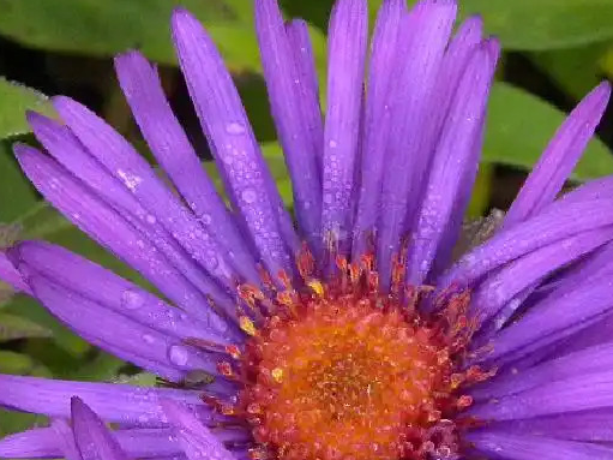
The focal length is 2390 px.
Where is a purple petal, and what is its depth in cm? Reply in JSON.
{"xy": [233, 144], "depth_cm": 12.2}
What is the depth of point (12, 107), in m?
0.130
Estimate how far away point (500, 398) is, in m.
0.119
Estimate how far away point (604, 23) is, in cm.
14.7
